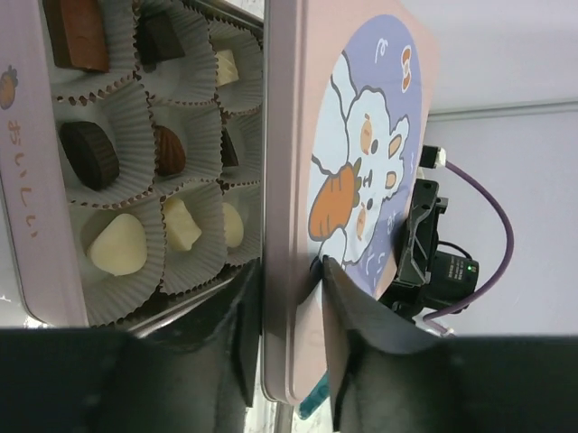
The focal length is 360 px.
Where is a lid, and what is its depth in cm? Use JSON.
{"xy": [352, 71], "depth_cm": 13.2}
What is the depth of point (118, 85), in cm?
18.4
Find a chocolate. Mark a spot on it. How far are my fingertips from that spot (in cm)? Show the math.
Where the fingertips would meet: pixel (290, 262), depth ≈ 14.9 cm
Chocolate: pixel (73, 20), depth ≈ 17.5 cm
Ahead = object depth − fingertip depth = 17.5 − 14.9 = 2.6 cm
Right of the fingertips ≈ -10.8 cm
Down from the fingertips ≈ -11.7 cm
Distance = √(ahead² + right² + down²) = √(2.6² + (-10.8)² + (-11.7)²) = 16.1 cm
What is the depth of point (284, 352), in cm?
12.7
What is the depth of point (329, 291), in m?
0.107
